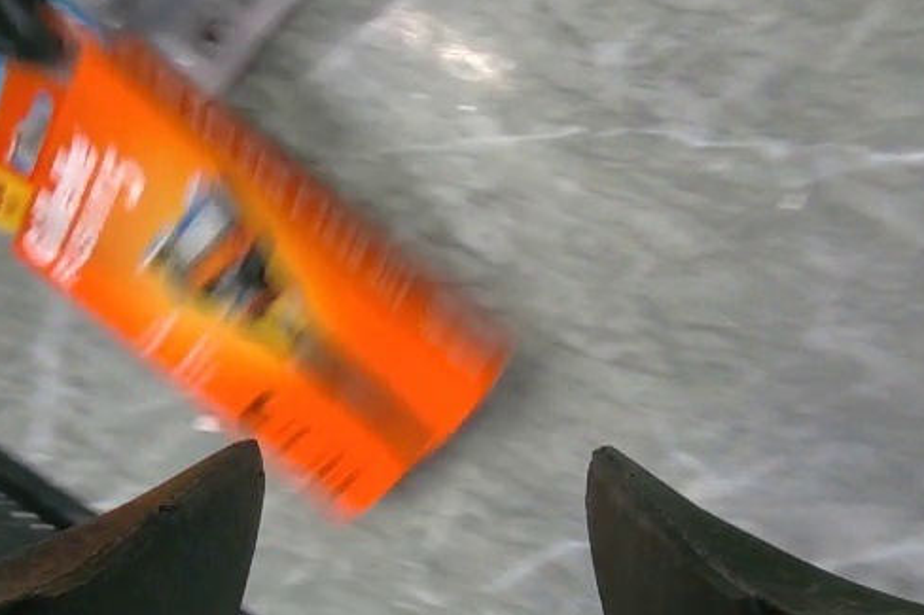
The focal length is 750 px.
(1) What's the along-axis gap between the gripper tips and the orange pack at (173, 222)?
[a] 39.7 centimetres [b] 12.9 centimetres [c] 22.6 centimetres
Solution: [b] 12.9 centimetres
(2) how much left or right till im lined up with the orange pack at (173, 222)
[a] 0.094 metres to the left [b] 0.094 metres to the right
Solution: [a] 0.094 metres to the left
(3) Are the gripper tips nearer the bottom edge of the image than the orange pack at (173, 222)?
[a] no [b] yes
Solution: [b] yes
